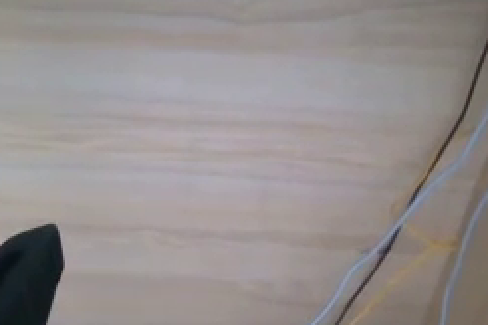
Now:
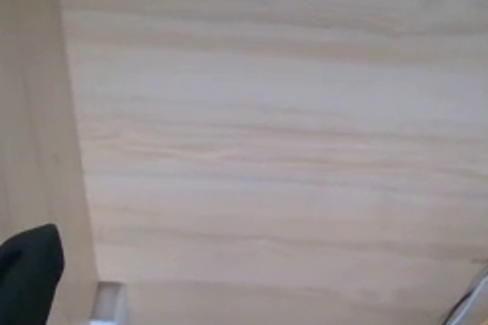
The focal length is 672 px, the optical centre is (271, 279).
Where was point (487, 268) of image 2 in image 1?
[370, 257]
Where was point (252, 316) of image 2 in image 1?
[151, 307]
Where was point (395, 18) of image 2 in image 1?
[236, 5]
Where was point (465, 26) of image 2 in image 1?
[307, 13]
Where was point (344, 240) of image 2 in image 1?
[227, 230]
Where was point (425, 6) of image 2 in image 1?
out of view
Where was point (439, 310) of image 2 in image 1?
[337, 301]
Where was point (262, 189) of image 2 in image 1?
[136, 178]
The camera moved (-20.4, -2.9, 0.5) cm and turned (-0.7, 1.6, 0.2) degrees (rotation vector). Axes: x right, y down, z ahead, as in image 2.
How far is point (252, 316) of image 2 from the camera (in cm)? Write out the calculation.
Match in image 1: (151, 307)
Lens distortion: small
Corrected for the turn = (151, 307) rotated by (0.7, -1.6, -0.2) degrees = (132, 299)
Shift in x = 132 - 252 = -120 px
Pixels from centre = 132 - 271 = -139 px
Depth = (focal length · move right - pixels from centre · move ahead) / shift = (672 · (-20.4) - (-139) · 0.5) / (-120) = (-13708.8 - (-69.5)) / (-120) = -13639.3 / (-120) = 113.7 cm
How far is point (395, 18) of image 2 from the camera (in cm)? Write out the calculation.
Match in image 1: (236, 5)
Lens distortion: small
Corrected for the turn = (236, 5) rotated by (0.7, -1.6, -0.2) degrees = (216, -5)
Shift in x = 216 - 395 = -179 px
Pixels from centre = 216 - 271 = -55 px
Depth = (focal length · move right - pixels from centre · move ahead) / shift = (672 · (-20.4) - (-55) · 0.5) / (-179) = (-13708.8 - (-27.5)) / (-179) = -13681.3 / (-179) = 76.4 cm
